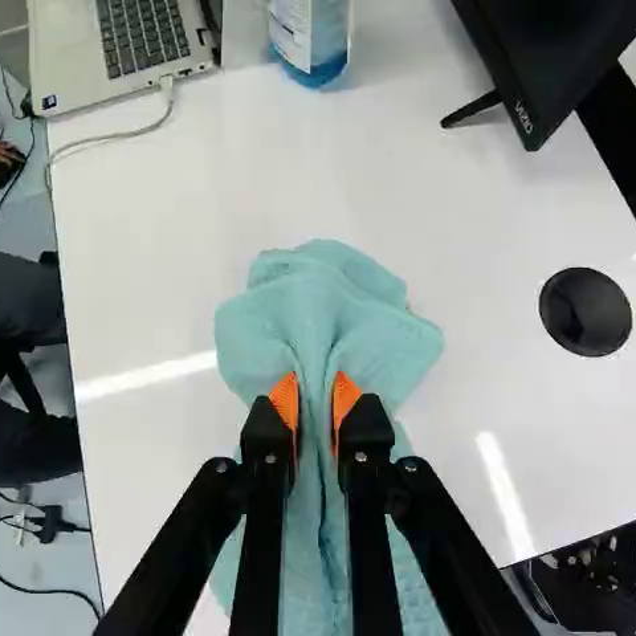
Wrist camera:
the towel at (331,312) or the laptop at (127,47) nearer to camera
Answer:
The towel.
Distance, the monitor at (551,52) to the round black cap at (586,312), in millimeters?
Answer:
Roughly 224 mm.
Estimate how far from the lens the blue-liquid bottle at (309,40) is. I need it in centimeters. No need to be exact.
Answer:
Roughly 31 cm.
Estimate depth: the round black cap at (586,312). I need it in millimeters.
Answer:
Roughly 301 mm.
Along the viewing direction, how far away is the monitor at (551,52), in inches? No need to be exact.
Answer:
Roughly 10 in.
